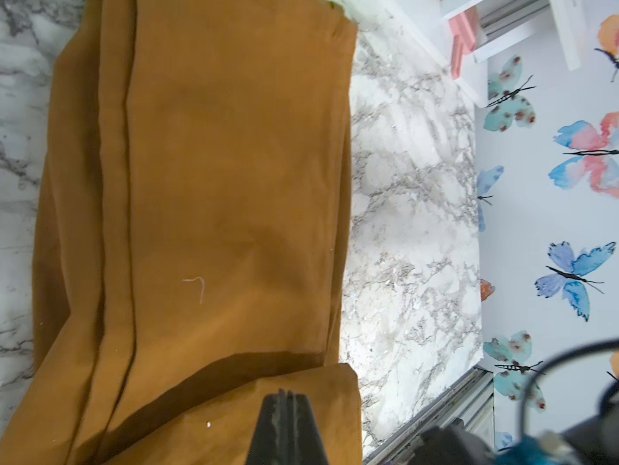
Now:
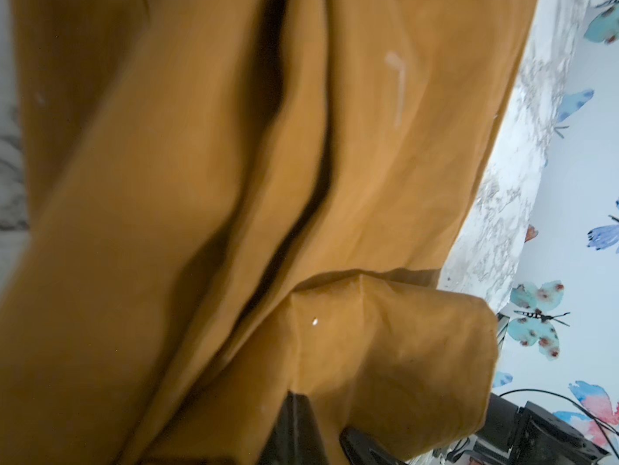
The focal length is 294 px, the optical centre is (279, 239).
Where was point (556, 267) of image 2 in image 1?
[518, 318]
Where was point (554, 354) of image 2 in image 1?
[541, 406]
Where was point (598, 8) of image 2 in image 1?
[487, 107]
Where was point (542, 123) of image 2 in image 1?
[455, 203]
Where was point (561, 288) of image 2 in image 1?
[528, 337]
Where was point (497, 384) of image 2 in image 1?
[499, 445]
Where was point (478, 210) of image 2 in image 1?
[390, 289]
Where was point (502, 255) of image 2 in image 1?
[447, 317]
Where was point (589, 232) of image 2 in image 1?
[536, 283]
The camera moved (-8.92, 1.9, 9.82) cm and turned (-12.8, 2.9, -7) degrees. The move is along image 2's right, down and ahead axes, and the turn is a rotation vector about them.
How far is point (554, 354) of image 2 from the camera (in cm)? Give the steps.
Same point in image 1: (541, 406)
Lens distortion: small, but non-square pixels can throw off triangulation
Depth by eye ≈ 61.8 cm
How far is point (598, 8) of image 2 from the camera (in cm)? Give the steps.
Same point in image 1: (487, 107)
Lens distortion: small, but non-square pixels can throw off triangulation
Depth by eye ≈ 53.2 cm
